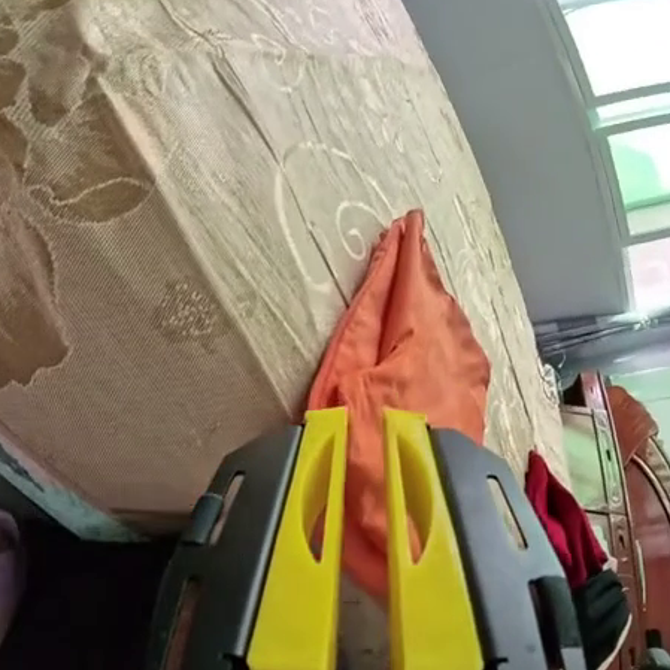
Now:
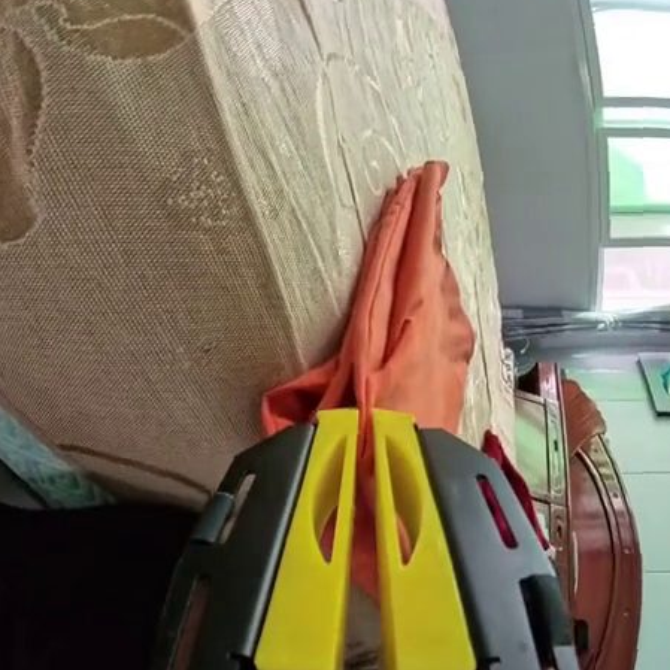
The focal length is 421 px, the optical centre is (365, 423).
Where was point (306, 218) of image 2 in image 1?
[279, 307]
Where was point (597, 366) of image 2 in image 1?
[641, 367]
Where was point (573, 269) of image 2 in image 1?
[600, 273]
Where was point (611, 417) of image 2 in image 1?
[661, 417]
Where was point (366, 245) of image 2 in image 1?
[349, 305]
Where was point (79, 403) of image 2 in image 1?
[123, 477]
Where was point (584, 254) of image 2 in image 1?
[607, 256]
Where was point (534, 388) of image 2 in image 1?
[580, 400]
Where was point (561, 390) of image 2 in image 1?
[608, 397]
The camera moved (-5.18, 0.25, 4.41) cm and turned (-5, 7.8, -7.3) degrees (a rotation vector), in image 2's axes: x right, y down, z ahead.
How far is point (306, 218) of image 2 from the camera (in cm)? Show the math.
Same point in image 1: (279, 307)
Lens distortion: too large to triangulate
Estimated depth: about 22.3 cm
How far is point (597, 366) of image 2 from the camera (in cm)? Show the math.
Same point in image 1: (641, 367)
Lens distortion: too large to triangulate
Estimated depth: about 294.0 cm
